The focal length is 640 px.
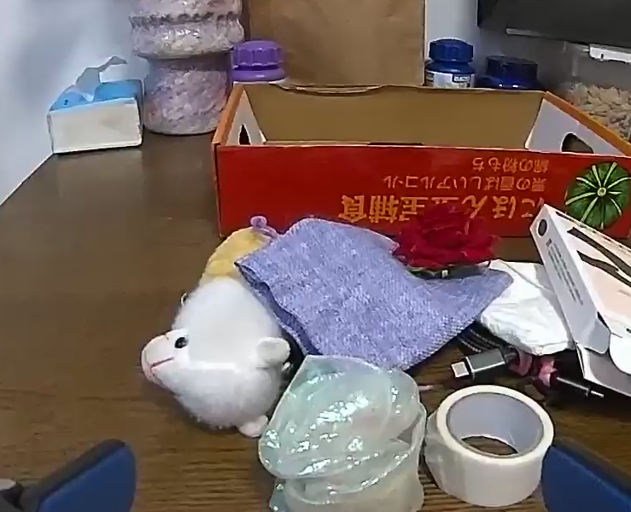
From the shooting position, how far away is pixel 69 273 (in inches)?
16.25

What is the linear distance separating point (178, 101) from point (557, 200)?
1.402ft

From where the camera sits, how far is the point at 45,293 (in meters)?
0.389

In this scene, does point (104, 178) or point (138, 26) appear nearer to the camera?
point (104, 178)

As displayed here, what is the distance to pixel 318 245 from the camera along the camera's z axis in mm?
308

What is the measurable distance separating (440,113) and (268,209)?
10.87 inches

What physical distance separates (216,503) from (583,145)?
456mm

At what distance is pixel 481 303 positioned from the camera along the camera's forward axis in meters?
0.318

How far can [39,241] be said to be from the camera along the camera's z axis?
1.507 feet

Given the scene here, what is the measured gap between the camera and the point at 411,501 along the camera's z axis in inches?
8.43

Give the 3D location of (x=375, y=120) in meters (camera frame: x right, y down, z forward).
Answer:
(0.060, -0.139, 0.640)

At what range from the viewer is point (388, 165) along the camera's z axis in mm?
429

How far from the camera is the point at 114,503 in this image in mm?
127

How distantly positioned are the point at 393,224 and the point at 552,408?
0.199 meters

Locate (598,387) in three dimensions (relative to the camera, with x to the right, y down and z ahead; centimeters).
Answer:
(13.7, 6.3, 28.2)

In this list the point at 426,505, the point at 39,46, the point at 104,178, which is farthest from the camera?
the point at 39,46

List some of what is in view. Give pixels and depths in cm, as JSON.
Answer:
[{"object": "white plush toy", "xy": [221, 360], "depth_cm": 26.0}, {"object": "orange cardboard tray", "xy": [430, 181], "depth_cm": 43.5}, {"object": "purple cloth pouch", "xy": [353, 292], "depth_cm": 29.6}, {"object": "red flower", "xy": [443, 241], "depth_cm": 33.9}, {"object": "brown table", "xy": [20, 317], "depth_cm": 36.2}]

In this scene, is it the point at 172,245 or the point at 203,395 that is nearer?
the point at 203,395
